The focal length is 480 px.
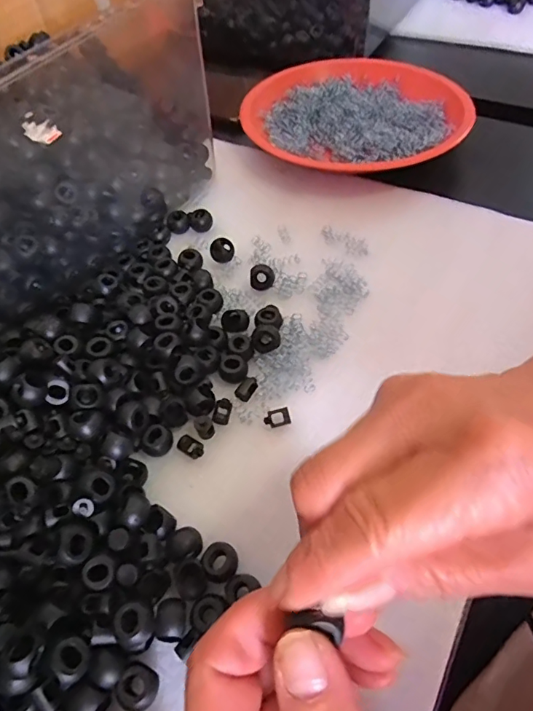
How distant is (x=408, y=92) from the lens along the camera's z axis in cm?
45.4

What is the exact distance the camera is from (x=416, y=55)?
557 millimetres

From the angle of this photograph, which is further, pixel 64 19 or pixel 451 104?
pixel 64 19

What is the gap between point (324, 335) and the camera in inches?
11.96

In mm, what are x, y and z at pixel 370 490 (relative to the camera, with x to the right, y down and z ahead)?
(29, 38, 134)

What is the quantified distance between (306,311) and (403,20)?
475 millimetres

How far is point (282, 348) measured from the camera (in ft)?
0.98

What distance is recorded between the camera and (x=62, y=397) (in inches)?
10.13

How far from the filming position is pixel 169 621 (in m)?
0.21

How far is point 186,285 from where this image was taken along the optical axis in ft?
1.07

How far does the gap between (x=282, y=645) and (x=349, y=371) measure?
17.5cm

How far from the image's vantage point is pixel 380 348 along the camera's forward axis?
30.1 centimetres

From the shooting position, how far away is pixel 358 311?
315 millimetres

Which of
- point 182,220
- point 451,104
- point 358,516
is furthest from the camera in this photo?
point 451,104

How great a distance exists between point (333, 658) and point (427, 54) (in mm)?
625

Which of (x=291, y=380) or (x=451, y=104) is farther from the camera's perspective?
(x=451, y=104)

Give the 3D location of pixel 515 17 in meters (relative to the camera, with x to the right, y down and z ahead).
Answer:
(0.287, -0.389, 0.553)

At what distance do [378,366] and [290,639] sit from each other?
18.3cm

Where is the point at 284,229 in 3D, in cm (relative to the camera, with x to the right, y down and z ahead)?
(1.3, -9.5, 36.2)

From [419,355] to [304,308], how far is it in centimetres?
7.8

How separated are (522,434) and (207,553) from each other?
0.516ft

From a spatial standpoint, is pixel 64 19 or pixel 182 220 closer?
pixel 182 220

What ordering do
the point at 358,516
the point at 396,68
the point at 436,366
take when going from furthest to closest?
the point at 396,68
the point at 436,366
the point at 358,516
